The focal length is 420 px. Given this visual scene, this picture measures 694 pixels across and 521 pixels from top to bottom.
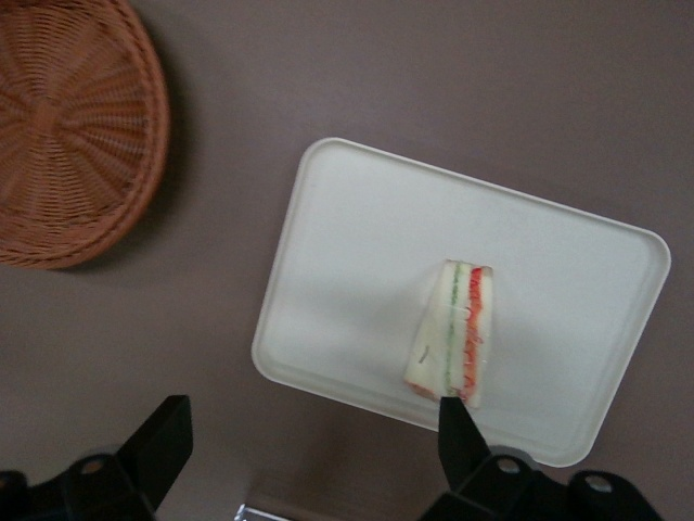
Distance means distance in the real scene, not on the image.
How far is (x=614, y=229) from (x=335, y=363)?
31.2 centimetres

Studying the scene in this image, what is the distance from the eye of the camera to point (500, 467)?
0.102 m

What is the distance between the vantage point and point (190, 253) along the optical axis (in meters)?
0.449

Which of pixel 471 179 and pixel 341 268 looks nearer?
pixel 471 179

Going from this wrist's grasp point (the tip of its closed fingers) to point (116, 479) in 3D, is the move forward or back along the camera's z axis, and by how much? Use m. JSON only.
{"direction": "back", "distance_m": 0.064}

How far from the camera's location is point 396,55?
0.404m

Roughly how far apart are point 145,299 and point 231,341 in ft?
0.345

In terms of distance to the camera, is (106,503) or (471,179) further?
(471,179)

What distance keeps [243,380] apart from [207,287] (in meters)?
0.111

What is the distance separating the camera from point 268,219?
1.437ft

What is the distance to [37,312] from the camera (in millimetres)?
472

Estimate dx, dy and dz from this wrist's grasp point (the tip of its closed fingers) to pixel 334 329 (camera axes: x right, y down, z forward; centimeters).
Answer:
(-0.4, 1.5, 28.6)

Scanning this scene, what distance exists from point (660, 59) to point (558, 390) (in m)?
0.332

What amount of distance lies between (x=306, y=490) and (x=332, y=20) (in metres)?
0.504

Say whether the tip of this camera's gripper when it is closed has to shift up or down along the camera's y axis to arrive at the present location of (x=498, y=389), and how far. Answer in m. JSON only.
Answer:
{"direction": "down", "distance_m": 0.078}

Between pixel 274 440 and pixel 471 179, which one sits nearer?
pixel 471 179

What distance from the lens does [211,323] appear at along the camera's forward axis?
0.461 m

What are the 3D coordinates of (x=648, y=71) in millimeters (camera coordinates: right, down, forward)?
(278, -181, 389)

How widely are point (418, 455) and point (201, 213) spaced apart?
1.163ft

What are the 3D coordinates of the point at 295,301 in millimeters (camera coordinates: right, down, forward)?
(-58, 37, 447)

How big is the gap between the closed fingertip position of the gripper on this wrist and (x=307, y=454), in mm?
355

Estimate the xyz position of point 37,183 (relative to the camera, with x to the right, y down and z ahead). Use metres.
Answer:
(-0.326, -0.086, 0.435)

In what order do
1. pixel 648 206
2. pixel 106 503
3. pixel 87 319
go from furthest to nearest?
1. pixel 87 319
2. pixel 648 206
3. pixel 106 503

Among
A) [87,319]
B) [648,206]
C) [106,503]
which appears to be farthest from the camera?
[87,319]

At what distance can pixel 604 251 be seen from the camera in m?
0.415

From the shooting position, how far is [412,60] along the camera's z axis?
0.404m

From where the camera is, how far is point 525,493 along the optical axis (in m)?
0.095
